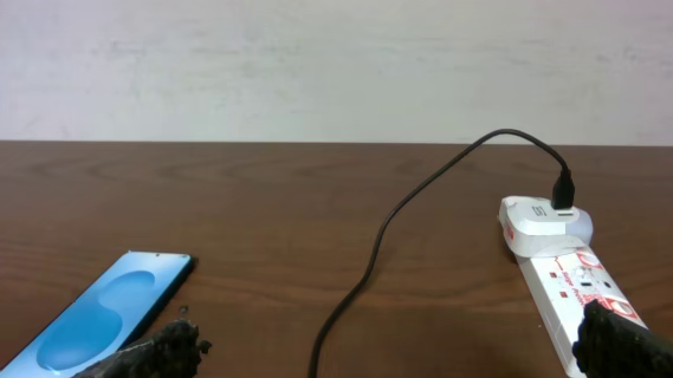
- what sideways move puts the gripper in line with the phone?
- Roughly 21.0 cm to the left for the phone.
- How far in the gripper's pointing direction does the phone lie beyond the fingertips?
- About 16.1 cm along the axis.
